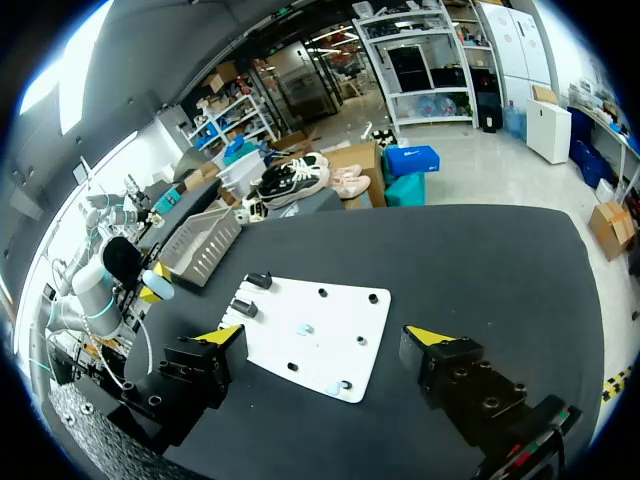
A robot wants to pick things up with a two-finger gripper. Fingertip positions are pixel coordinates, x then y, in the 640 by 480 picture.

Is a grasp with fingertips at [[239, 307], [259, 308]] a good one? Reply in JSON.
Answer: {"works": false, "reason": "too_narrow"}

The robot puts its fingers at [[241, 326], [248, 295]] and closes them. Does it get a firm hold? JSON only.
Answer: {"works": true}

